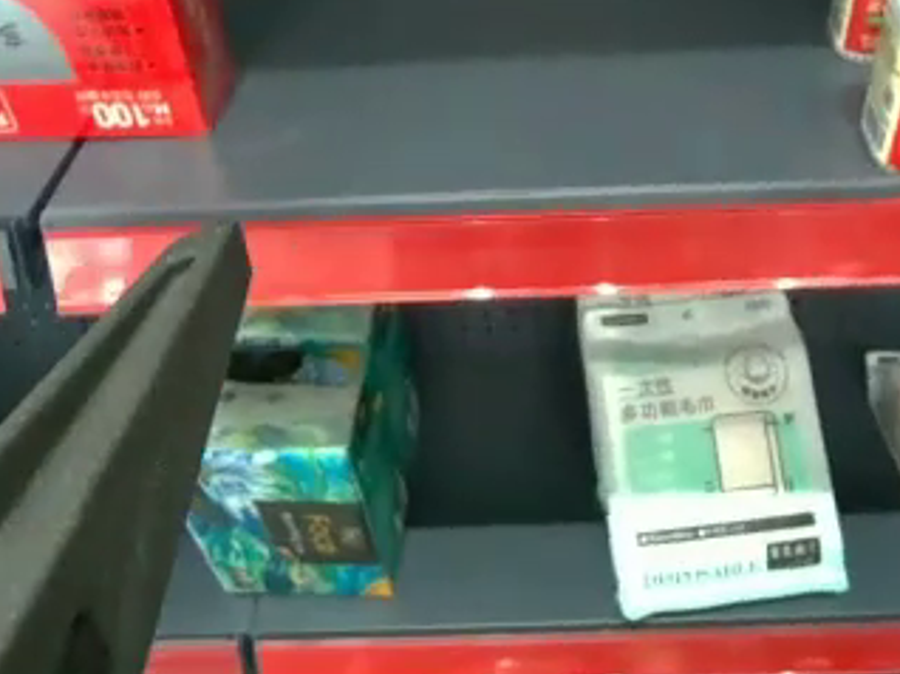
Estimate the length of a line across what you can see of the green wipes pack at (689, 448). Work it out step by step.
Actual size: about 17.6 cm
Edge pixels: (597, 462), (818, 430)
Apparent size = sqrt((818 - 597)^2 + (462 - 430)^2) = 223 px
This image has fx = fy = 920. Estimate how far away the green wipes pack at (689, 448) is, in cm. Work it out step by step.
Distance = focal length * actual size / apparent size = 920 * 17.6 / 223 = 72.6 cm
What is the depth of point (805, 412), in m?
0.727
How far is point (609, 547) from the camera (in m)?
0.735
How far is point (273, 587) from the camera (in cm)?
69.3
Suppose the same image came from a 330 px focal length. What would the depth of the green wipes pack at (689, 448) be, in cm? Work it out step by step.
Distance = focal length * actual size / apparent size = 330 * 17.6 / 223 = 26.0 cm
